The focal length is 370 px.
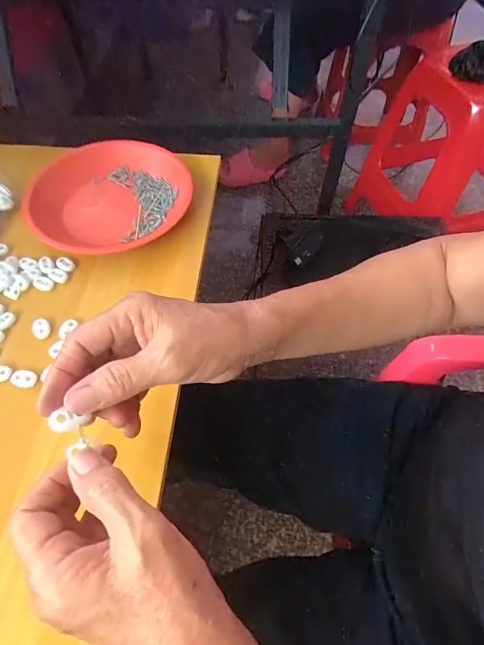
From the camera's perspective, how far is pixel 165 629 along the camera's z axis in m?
0.17

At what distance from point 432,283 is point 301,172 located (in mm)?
1128

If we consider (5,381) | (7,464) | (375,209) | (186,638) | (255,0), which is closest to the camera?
(186,638)

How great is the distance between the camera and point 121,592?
169 millimetres

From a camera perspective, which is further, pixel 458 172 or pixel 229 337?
pixel 458 172

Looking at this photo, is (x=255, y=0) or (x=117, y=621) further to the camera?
(x=255, y=0)

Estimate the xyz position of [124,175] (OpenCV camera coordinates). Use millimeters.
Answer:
(-157, -197, 498)

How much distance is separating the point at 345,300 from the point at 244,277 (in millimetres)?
823

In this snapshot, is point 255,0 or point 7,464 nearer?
point 7,464

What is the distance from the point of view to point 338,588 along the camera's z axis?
1.249 ft

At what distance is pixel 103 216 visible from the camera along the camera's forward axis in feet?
1.51

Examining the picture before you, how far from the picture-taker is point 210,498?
756 millimetres

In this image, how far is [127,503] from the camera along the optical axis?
186 millimetres

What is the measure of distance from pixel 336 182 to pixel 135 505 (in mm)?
1326

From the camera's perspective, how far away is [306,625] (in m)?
0.36

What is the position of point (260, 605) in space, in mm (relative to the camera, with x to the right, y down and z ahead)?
(18, 286, 377)

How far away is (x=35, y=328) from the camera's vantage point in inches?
14.77

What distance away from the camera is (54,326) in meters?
0.38

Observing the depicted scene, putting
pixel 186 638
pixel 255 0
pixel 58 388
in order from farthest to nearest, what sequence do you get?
pixel 255 0 > pixel 58 388 > pixel 186 638

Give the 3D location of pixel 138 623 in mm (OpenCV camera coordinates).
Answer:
(-46, 135, 167)

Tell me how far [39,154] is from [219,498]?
2.237ft

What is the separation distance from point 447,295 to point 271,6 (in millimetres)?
558

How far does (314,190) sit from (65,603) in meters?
1.30
